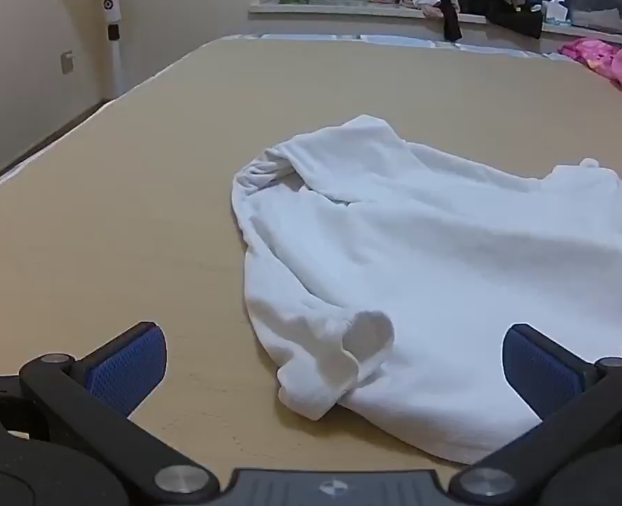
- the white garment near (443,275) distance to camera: 463 millimetres
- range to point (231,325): 420 millimetres
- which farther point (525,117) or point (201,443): point (525,117)
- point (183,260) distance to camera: 499 millimetres
